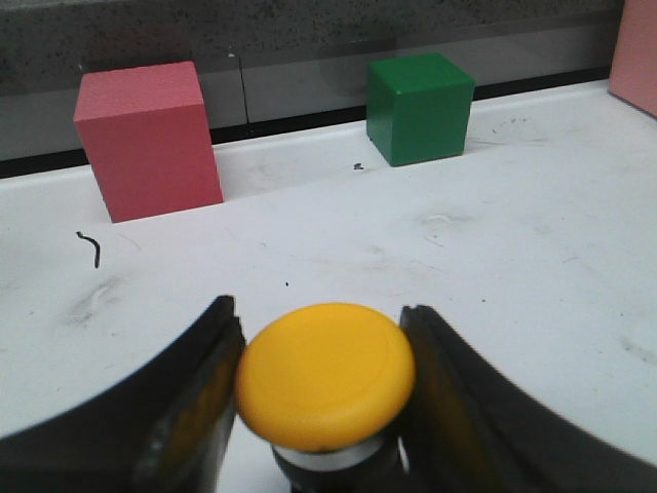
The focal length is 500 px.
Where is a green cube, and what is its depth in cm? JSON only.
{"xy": [418, 95], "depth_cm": 28.1}
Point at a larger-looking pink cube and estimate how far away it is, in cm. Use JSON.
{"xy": [140, 118], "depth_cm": 23.9}
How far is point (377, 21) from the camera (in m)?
0.316
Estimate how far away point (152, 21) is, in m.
0.280
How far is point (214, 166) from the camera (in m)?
0.266
